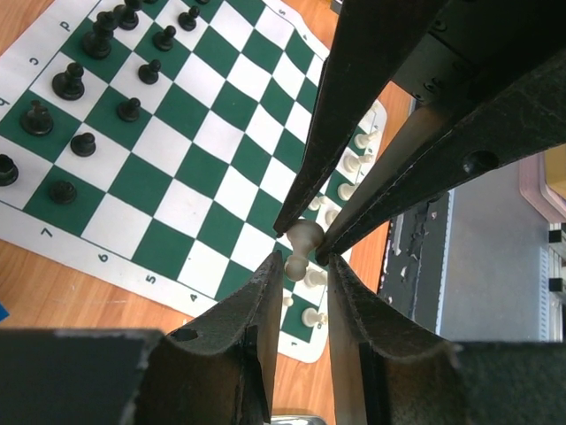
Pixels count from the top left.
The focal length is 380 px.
**Is the camera closer to pixel 477,231 than to pixel 292,385? Return a boolean.**
false

**Is the camera closer to pixel 149,64 than to pixel 286,207? Return a boolean.**
false

**Is the camera closer to pixel 352,72 than to pixel 284,246? Return a boolean.**
true

**Depth of pixel 348,284 from the viewer? Roughly is fine. Use a full sentence.**
The range from the camera to pixel 348,284 is 11 centimeters.

**How far off is pixel 348,284 from pixel 352,72? Roughly is fine. Use a full sentence.**
The distance of pixel 352,72 from pixel 348,284 is about 6 centimeters.

